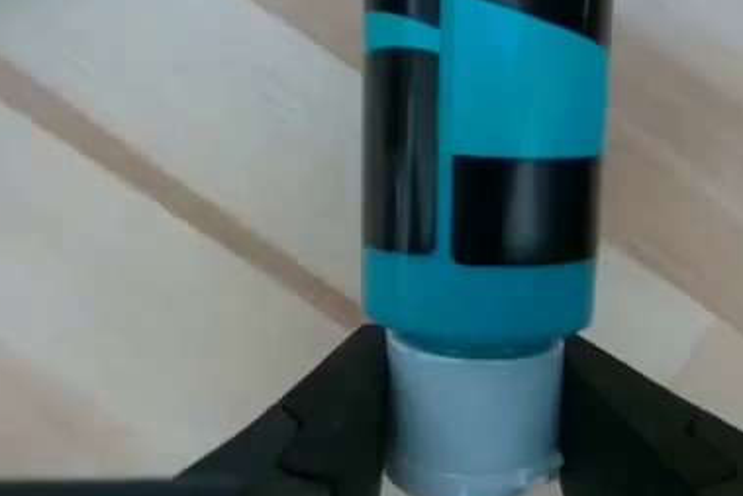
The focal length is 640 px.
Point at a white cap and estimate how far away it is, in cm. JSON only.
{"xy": [475, 406], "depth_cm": 8.4}
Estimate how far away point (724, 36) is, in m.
0.121
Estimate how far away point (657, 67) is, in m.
0.122
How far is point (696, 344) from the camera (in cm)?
12.9
